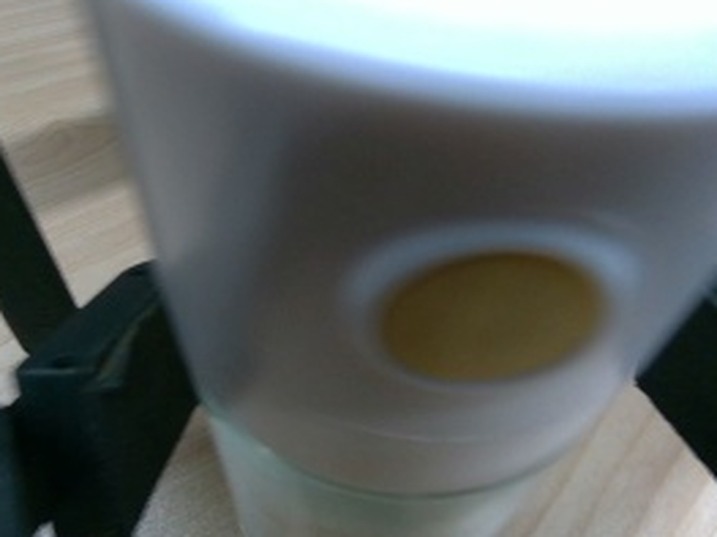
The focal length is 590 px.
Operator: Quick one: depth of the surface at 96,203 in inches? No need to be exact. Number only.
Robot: 6
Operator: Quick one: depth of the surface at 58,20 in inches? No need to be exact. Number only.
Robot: 8
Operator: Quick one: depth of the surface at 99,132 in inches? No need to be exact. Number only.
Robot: 7
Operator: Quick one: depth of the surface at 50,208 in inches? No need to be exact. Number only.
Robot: 6
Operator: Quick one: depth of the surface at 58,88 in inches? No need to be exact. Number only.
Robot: 7
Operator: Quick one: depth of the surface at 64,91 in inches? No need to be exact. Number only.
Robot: 7
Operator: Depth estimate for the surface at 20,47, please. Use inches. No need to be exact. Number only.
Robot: 7
